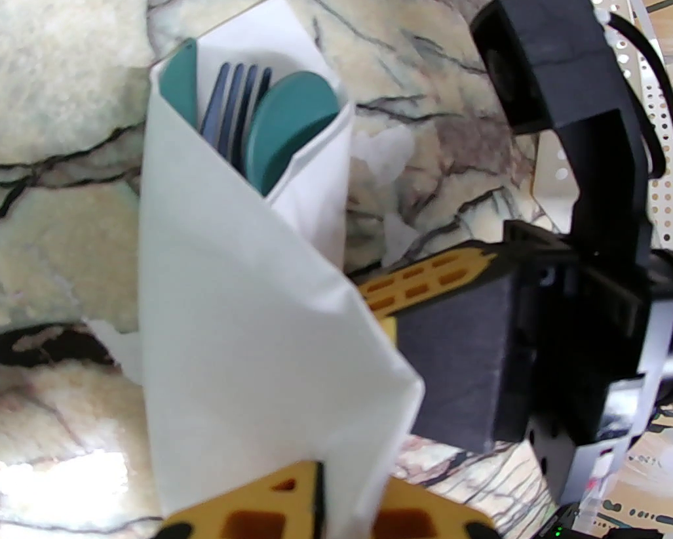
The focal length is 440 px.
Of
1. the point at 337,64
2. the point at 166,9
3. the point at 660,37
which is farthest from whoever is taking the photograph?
the point at 660,37

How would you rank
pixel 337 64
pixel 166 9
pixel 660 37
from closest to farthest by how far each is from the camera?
pixel 166 9 → pixel 337 64 → pixel 660 37

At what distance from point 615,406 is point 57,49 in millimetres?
178

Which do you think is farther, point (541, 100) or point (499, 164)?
point (499, 164)

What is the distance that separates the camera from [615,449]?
0.094m

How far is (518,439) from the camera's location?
0.400ft

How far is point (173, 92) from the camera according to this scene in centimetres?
11.2

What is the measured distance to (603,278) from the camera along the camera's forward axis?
10.3cm

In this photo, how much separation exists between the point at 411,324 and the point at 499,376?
3.0 centimetres

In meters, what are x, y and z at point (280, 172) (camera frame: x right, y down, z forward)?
(-0.017, -0.029, 0.130)

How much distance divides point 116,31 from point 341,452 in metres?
0.126

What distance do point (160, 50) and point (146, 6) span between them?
0.055 feet

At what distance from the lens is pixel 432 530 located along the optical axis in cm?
6.3

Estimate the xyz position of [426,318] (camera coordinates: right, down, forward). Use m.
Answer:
(0.023, 0.013, 0.111)

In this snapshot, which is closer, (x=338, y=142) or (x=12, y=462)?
(x=12, y=462)

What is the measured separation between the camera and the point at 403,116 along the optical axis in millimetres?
178

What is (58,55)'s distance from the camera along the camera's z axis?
0.092 meters

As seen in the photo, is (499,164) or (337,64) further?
(499,164)

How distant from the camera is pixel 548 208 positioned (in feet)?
0.848

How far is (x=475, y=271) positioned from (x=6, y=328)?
0.429 feet

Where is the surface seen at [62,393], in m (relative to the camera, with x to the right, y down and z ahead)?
(-0.076, 0.035, 0.100)

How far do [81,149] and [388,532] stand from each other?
0.119 meters

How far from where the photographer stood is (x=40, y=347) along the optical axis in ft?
0.317
